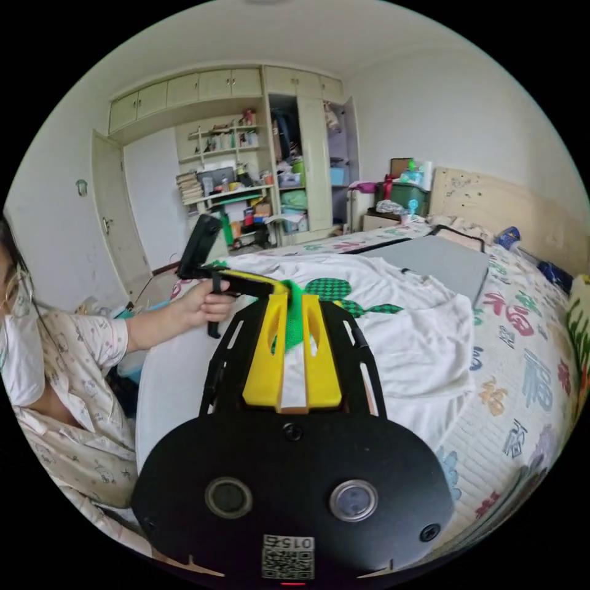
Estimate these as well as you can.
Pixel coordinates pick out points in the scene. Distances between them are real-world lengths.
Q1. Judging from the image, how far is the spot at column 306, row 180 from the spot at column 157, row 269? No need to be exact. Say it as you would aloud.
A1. Five hundred centimetres.

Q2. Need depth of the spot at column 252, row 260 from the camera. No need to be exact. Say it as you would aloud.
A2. One hundred thirty-five centimetres.

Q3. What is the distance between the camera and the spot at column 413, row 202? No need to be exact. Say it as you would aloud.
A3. Two hundred thirty-eight centimetres.

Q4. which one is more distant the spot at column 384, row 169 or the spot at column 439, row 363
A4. The spot at column 384, row 169.

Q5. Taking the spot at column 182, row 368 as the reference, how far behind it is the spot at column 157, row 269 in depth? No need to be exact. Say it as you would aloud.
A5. Three hundred eighty-two centimetres.

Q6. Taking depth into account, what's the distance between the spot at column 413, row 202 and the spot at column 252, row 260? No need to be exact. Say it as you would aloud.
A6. Three hundred four centimetres.

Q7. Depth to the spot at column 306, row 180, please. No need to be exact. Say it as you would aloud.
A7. Three hundred eighty-nine centimetres.

